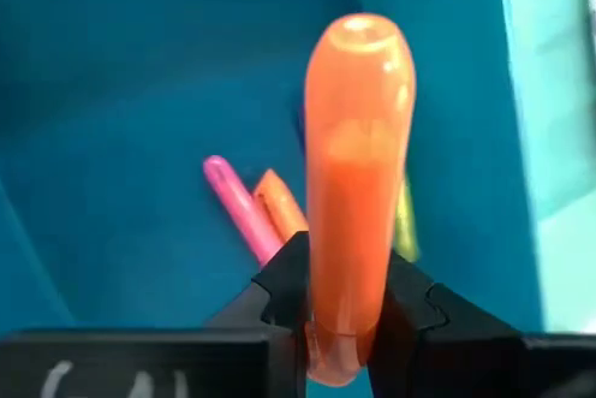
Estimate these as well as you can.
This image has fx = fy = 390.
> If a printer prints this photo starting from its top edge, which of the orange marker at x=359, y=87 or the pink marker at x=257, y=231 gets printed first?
the orange marker
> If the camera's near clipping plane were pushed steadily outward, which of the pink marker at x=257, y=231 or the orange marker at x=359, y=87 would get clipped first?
the orange marker
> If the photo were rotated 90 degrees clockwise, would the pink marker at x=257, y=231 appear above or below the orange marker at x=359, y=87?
above
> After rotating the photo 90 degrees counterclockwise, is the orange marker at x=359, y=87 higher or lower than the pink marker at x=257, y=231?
higher
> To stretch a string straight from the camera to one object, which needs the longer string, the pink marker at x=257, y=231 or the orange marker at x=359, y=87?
the pink marker
